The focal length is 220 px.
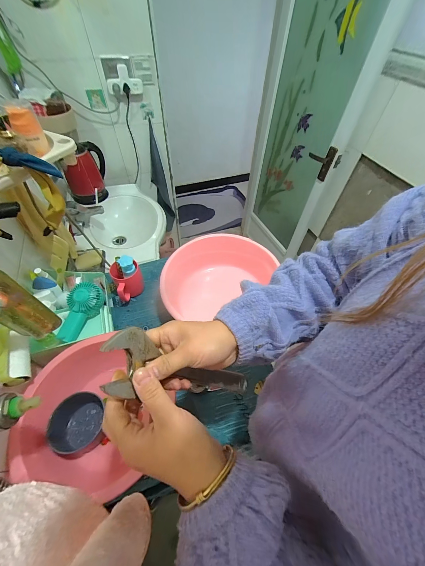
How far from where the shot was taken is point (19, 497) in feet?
0.546

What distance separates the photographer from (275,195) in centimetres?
141.1

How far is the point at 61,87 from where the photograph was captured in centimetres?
88.7

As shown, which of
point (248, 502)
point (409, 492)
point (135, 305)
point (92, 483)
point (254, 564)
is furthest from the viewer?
point (135, 305)

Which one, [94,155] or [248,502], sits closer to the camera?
[248,502]

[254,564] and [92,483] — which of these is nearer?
[254,564]

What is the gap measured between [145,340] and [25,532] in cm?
14.5

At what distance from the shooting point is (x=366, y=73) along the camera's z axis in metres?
0.734

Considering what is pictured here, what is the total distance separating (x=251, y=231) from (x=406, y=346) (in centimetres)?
169.7

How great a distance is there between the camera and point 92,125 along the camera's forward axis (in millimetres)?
1028

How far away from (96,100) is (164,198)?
1.809 feet

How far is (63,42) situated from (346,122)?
41.89 inches

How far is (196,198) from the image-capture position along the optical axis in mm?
2338

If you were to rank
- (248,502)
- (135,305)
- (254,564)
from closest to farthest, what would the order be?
(254,564) → (248,502) → (135,305)

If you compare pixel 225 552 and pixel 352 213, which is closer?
pixel 225 552

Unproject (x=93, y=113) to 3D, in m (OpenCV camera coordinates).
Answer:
(-0.527, -0.747, 0.992)

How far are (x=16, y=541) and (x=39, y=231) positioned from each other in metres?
0.729

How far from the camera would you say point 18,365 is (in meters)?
0.410

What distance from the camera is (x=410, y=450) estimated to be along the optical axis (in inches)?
5.10

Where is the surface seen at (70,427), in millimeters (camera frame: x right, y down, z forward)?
(-302, 309, 479)

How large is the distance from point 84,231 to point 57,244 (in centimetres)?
40.7

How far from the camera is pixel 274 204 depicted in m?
1.461

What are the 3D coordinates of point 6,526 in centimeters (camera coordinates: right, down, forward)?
(-12.7, 15.0, 13.9)
